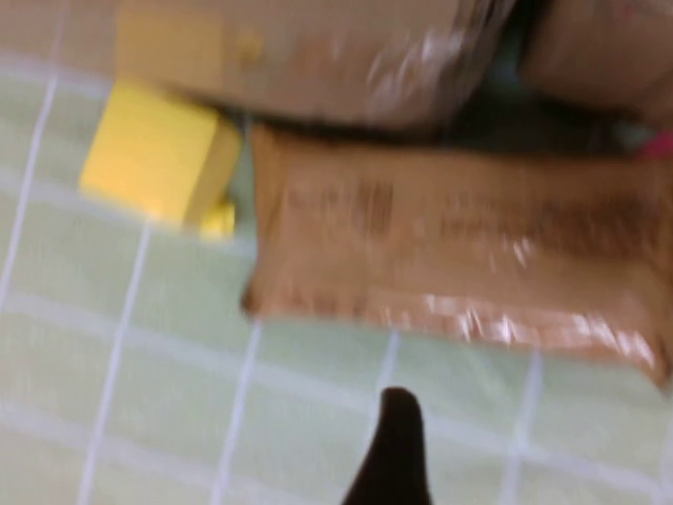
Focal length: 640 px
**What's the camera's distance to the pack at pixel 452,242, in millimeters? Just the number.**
189

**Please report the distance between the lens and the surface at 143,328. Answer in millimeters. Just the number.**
241

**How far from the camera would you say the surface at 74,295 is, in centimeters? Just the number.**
24.4

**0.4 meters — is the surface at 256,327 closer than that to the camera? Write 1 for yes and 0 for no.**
1

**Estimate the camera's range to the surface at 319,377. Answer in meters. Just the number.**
0.239

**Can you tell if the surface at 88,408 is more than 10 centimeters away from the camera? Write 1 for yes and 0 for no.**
1

